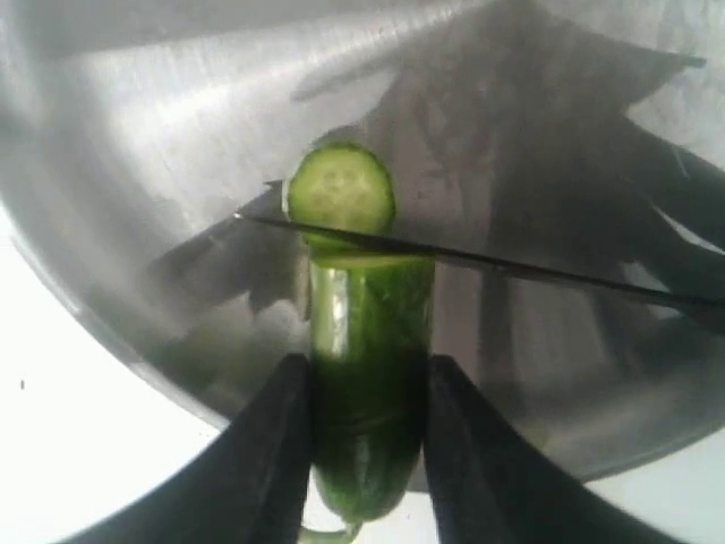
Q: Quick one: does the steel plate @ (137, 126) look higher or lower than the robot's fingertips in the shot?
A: higher
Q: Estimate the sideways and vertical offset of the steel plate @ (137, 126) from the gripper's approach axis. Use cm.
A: left: 5.2 cm; up: 5.3 cm
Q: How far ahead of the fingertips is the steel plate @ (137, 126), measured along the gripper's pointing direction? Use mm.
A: 27 mm
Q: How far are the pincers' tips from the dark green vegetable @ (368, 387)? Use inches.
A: 0.7 in
